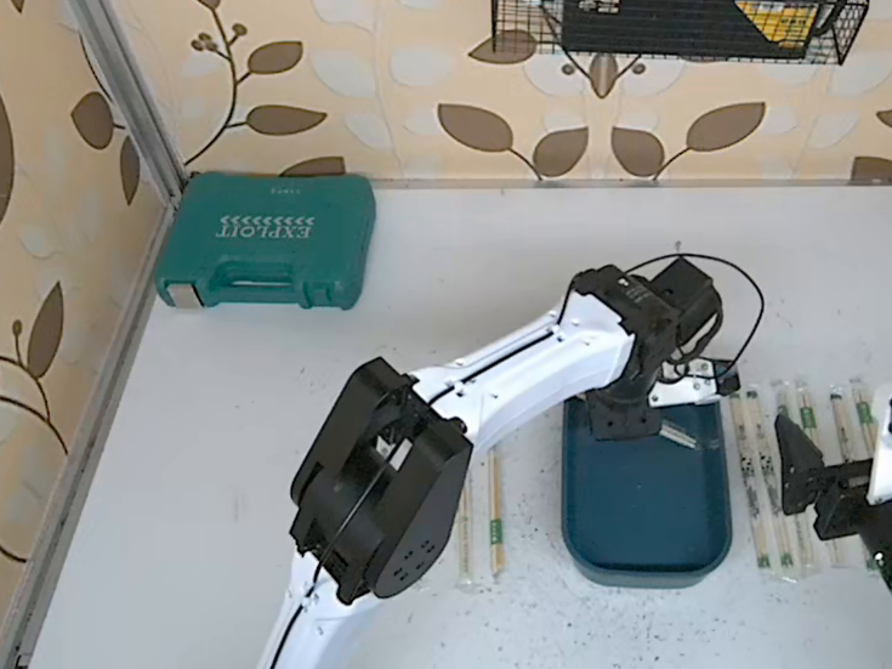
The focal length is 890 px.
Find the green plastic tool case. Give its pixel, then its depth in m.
(301, 241), 1.110 m
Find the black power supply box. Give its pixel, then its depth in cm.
(608, 12), 85.0 cm
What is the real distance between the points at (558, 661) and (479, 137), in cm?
66.1
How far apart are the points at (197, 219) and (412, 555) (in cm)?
71.9
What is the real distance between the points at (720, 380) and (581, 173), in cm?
48.1
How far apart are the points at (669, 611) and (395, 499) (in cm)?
44.2
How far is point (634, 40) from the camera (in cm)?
88.3
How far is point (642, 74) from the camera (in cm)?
111.9
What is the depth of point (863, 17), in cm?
85.3
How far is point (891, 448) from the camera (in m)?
0.649
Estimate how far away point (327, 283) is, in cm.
106.8
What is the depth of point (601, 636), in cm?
85.5
